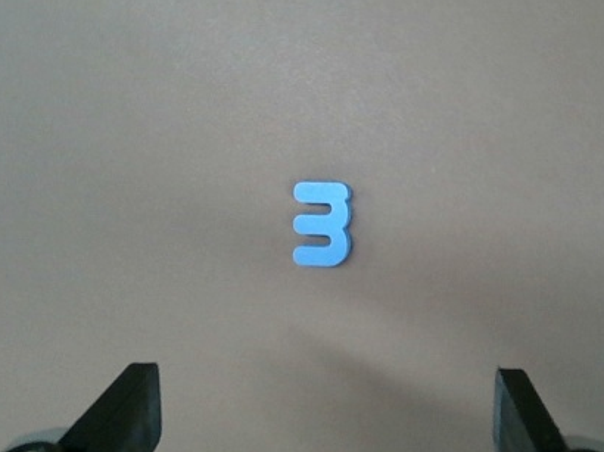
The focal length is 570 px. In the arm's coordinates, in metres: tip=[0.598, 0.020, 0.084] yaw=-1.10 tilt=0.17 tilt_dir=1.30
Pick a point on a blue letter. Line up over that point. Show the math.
Blue letter: at (332, 195)
Where the gripper would land: (367, 326)
Gap right in the image ~ -0.013 m
Gap up in the image ~ 0.058 m
Image right, in the arm's axes = (cos(yaw), sin(yaw)) = (cos(-1.10), sin(-1.10)) = (0.454, -0.891)
Image up, in the arm's axes = (-sin(yaw), cos(yaw)) = (0.891, 0.454)
Move = gap right * image right + gap up * image up = -0.013 * (0.454, -0.891) + 0.058 * (0.891, 0.454) = (0.046, 0.038) m
New position = tip + move = (0.598, 0.020) + (0.046, 0.038) = (0.644, 0.058) m
Length of the move = sqrt(0.046**2 + 0.038**2) = 0.060 m
Lined up before the move (within 0.02 m)? 0.060 >= 0.02, so no
